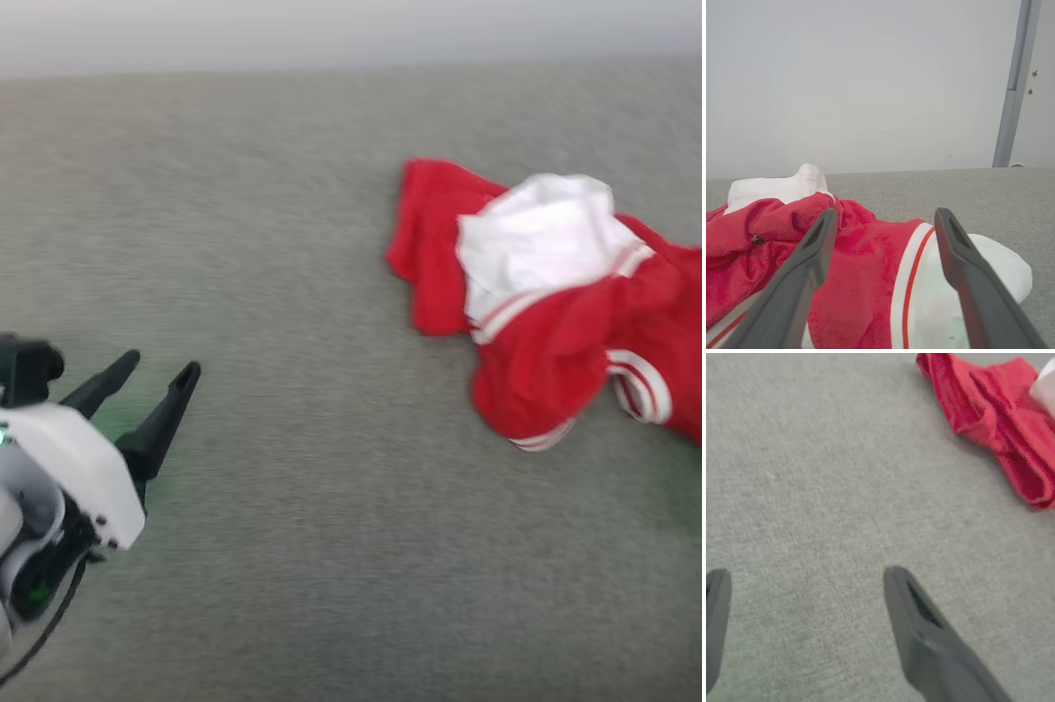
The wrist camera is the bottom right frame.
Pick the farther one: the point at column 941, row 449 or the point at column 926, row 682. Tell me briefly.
My answer is the point at column 941, row 449.
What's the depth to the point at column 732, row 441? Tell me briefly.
The depth is 0.182 meters.
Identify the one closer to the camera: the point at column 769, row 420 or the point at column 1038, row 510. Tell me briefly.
the point at column 769, row 420
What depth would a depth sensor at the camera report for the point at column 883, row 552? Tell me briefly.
Around 0.181 meters.
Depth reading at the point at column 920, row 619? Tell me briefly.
I'd say 0.086 meters.
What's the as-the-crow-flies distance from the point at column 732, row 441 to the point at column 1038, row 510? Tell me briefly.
0.184 meters
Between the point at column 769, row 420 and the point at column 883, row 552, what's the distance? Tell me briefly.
Around 0.096 meters, point to point.
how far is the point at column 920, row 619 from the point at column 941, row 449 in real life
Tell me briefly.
roughly 0.180 meters
